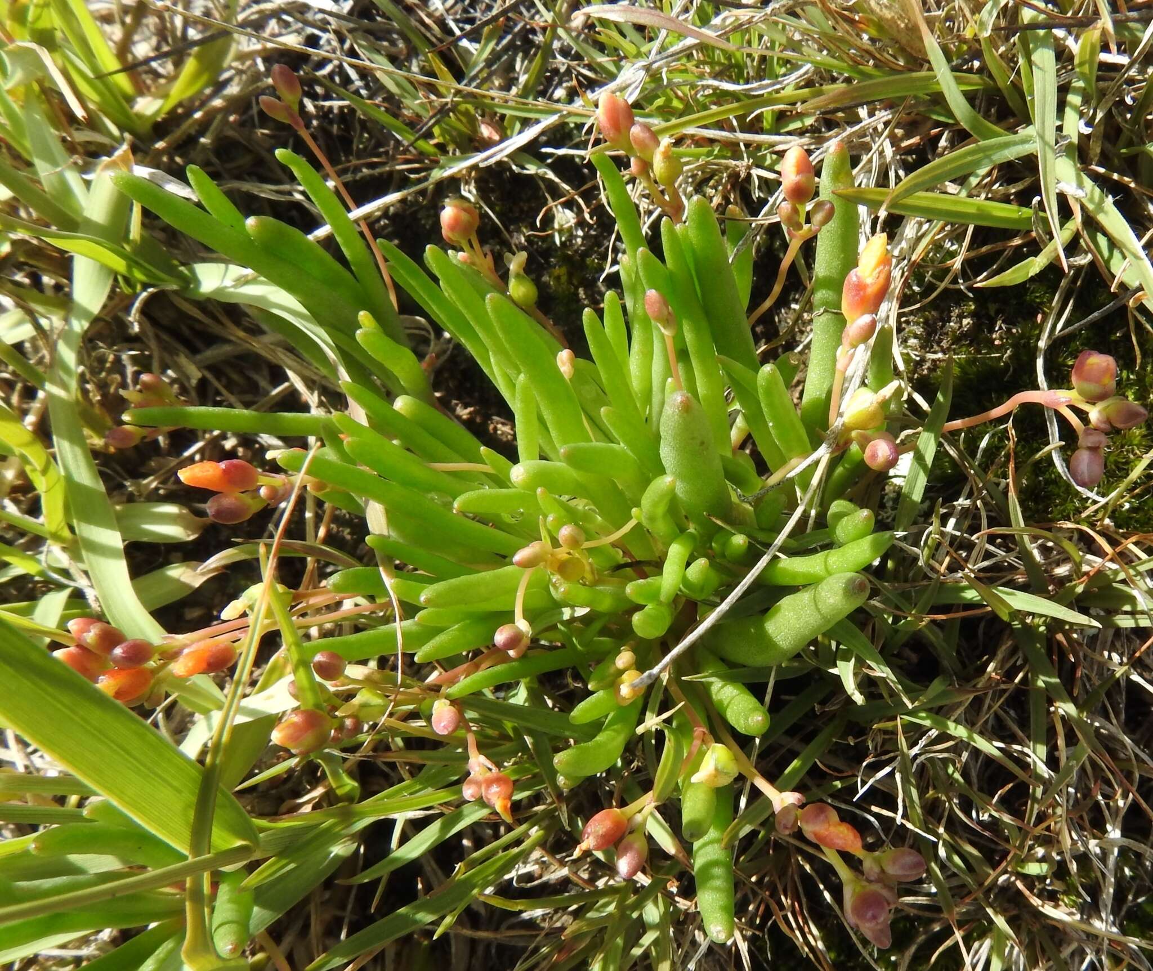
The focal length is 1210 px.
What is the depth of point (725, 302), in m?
0.198
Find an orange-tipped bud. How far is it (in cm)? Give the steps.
Position in the image: (867, 280)
Endpoints: (851, 320), (885, 235)
Size in the image = √((885 - 851)² + (320 - 235)²) = 92 px
Physical size ≈ 1.3 cm
Distance = focal length × physical size / size in the image = 1210 × 1.3 / 92 = 17.1 cm
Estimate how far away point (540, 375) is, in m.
0.193
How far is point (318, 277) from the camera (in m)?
0.216
